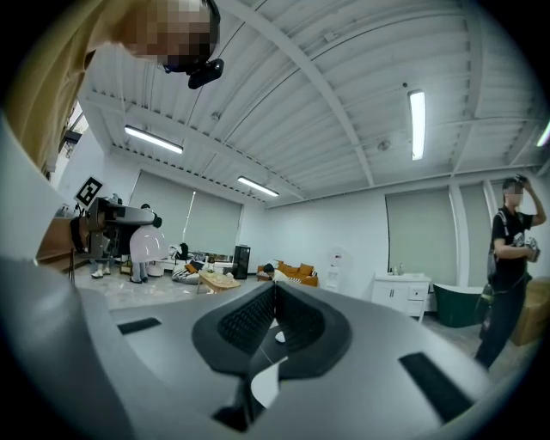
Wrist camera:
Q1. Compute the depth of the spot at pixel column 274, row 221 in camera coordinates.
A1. about 4.6 m

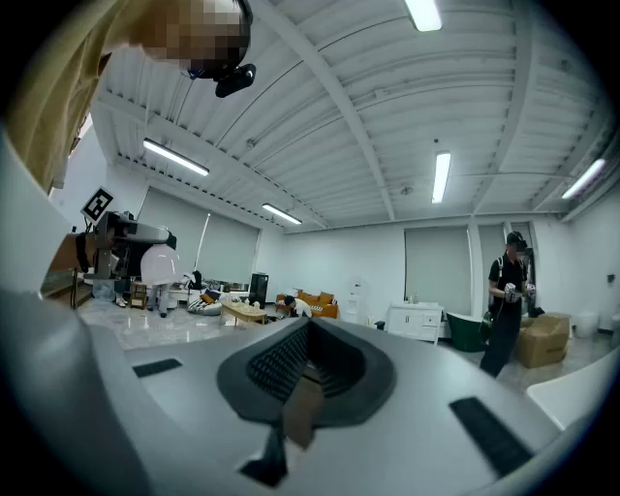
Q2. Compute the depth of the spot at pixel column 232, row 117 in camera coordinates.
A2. about 1.3 m

